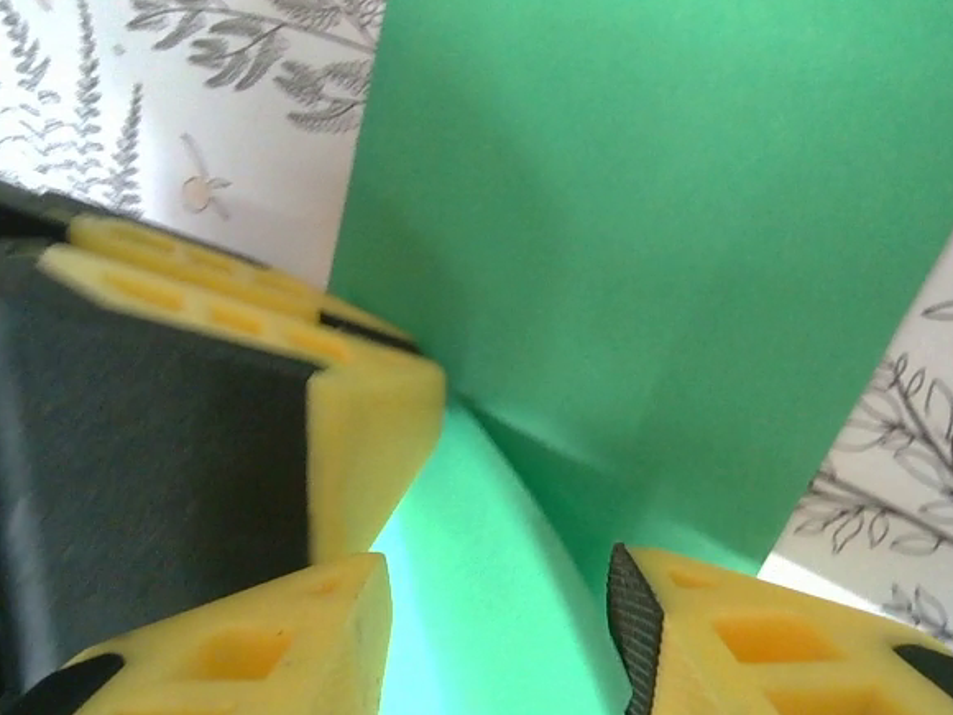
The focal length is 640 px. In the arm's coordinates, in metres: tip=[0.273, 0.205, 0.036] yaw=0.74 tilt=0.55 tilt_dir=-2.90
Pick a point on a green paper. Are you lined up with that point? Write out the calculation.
Green paper: at (500, 645)
Going straight down, the gripper lands at: (553, 524)
Offset right in the picture: about -0.008 m
Offset up in the picture: about -0.022 m
Picture right, in the arm's axes = (cos(yaw), sin(yaw)) = (cos(0.74), sin(0.74)) = (0.738, 0.674)
Picture up, in the arm's axes = (-sin(yaw), cos(yaw)) = (-0.674, 0.738)
Move = offset right * picture right + offset up * picture up = -0.008 * (0.738, 0.674) + (-0.022) * (-0.674, 0.738) = (0.009, -0.022) m
New position = tip + move = (0.273, 0.205) + (0.009, -0.022) = (0.282, 0.183) m
Distance to move = sqrt(0.009^2 + (-0.022)^2) = 0.024 m
Lined up (within 0.02 m)? 0.024 >= 0.02, so no
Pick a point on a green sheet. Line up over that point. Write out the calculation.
Green sheet: at (664, 178)
Going straight down, the gripper lands at: (553, 524)
Offset right in the picture: about 0.015 m
Offset up in the picture: about 0.058 m
Picture right, in the arm's axes = (cos(yaw), sin(yaw)) = (cos(0.74), sin(0.74)) = (0.738, 0.674)
Picture up, in the arm's axes = (-sin(yaw), cos(yaw)) = (-0.674, 0.738)
Move = offset right * picture right + offset up * picture up = 0.015 * (0.738, 0.674) + 0.058 * (-0.674, 0.738) = (-0.028, 0.053) m
New position = tip + move = (0.273, 0.205) + (-0.028, 0.053) = (0.245, 0.258) m
Distance to move = sqrt((-0.028)^2 + 0.053^2) = 0.060 m
Lined up to begin with (within 0.02 m)? 0.060 >= 0.02, so no
